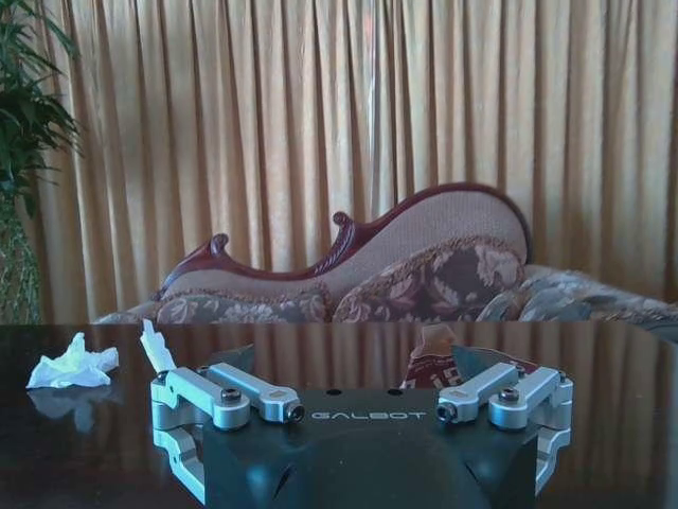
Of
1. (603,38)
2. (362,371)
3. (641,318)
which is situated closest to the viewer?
(362,371)

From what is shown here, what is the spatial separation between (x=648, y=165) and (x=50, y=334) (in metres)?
2.690

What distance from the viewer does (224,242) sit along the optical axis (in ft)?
6.282

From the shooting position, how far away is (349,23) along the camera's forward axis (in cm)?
223.4

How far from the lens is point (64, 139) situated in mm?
2097

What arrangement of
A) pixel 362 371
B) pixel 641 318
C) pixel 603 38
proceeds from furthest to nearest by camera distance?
pixel 603 38 > pixel 641 318 > pixel 362 371

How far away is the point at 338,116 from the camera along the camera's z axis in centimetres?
228.8

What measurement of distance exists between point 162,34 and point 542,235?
242.5 centimetres

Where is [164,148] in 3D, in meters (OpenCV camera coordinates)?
(-0.993, -0.633, 2.420)

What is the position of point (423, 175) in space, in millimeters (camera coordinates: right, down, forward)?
(500, -458, 2333)

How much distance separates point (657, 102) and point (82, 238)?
3.310 meters

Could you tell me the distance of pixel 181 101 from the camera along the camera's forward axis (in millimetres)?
2377

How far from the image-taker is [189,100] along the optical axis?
7.783 ft

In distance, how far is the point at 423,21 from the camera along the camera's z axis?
2.230 metres

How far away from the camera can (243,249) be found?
2.442 metres

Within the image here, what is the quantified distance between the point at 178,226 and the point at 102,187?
516 millimetres

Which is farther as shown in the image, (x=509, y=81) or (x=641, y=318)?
(x=509, y=81)

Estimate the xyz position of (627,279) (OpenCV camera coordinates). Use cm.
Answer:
(161.5, 12.4, 226.5)

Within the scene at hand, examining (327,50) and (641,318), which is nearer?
(641,318)

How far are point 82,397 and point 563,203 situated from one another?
2420mm

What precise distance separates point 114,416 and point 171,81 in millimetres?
2406

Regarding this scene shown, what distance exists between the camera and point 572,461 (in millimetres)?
300

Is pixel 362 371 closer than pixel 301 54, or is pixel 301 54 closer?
pixel 362 371
